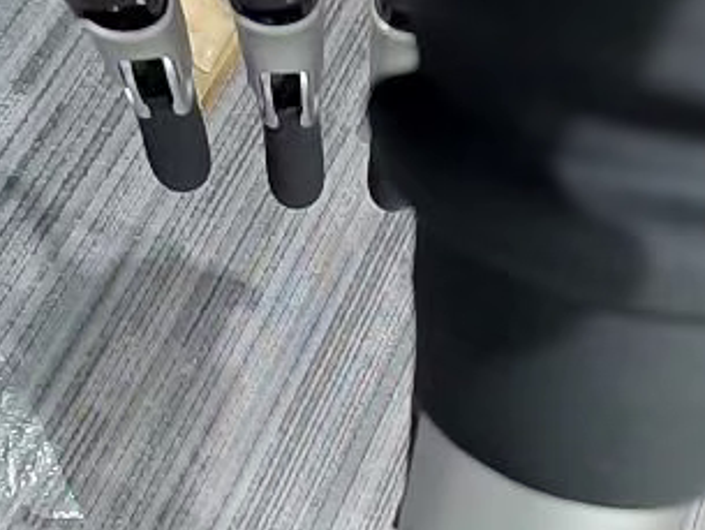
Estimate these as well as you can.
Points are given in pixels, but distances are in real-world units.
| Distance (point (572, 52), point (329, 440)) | 66 centimeters |
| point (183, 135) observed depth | 21 centimeters |
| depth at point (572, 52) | 5 centimeters |
